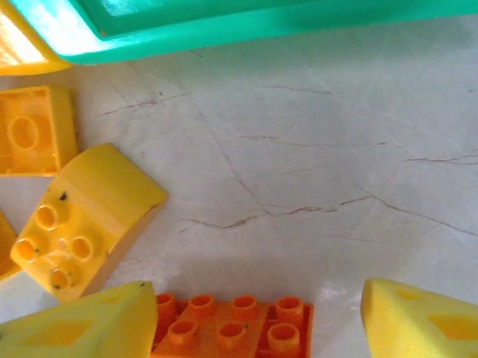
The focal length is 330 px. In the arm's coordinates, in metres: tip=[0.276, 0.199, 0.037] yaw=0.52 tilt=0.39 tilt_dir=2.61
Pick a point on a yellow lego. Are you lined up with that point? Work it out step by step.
Yellow lego: at (100, 201)
Going straight down, the gripper lands at: (271, 261)
Offset right in the image: about -0.056 m
Offset up in the image: about 0.024 m
Image right, in the arm's axes = (cos(yaw), sin(yaw)) = (cos(0.52), sin(0.52)) = (0.868, 0.497)
Image up, in the arm's axes = (-sin(yaw), cos(yaw)) = (-0.497, 0.868)
Move = offset right * image right + offset up * image up = -0.056 * (0.868, 0.497) + 0.024 * (-0.497, 0.868) = (-0.061, -0.007) m
Goal = tip + move = (0.276, 0.199) + (-0.061, -0.007) = (0.215, 0.192) m
Distance to move = sqrt((-0.061)^2 + (-0.007)^2) = 0.061 m
Lined up (within 0.02 m)? 0.061 >= 0.02, so no
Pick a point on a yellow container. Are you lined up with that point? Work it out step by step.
Yellow container: at (18, 52)
Going straight down, the gripper lands at: (271, 261)
Offset right in the image: about -0.059 m
Offset up in the image: about 0.067 m
Image right, in the arm's axes = (cos(yaw), sin(yaw)) = (cos(0.52), sin(0.52)) = (0.868, 0.497)
Image up, in the arm's axes = (-sin(yaw), cos(yaw)) = (-0.497, 0.868)
Move = offset right * image right + offset up * image up = -0.059 * (0.868, 0.497) + 0.067 * (-0.497, 0.868) = (-0.085, 0.029) m
Goal = tip + move = (0.276, 0.199) + (-0.085, 0.029) = (0.191, 0.228) m
Distance to move = sqrt((-0.085)^2 + 0.029^2) = 0.090 m
Lined up (within 0.02 m)? 0.090 >= 0.02, so no
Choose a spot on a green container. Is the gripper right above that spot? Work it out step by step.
Green container: at (96, 17)
Going straight down, the gripper lands at: (271, 261)
Offset right in the image: about -0.033 m
Offset up in the image: about 0.073 m
Image right, in the arm's axes = (cos(yaw), sin(yaw)) = (cos(0.52), sin(0.52)) = (0.868, 0.497)
Image up, in the arm's axes = (-sin(yaw), cos(yaw)) = (-0.497, 0.868)
Move = offset right * image right + offset up * image up = -0.033 * (0.868, 0.497) + 0.073 * (-0.497, 0.868) = (-0.065, 0.047) m
Goal = tip + move = (0.276, 0.199) + (-0.065, 0.047) = (0.211, 0.246) m
Distance to move = sqrt((-0.065)^2 + 0.047^2) = 0.080 m
Lined up (within 0.02 m)? 0.080 >= 0.02, so no
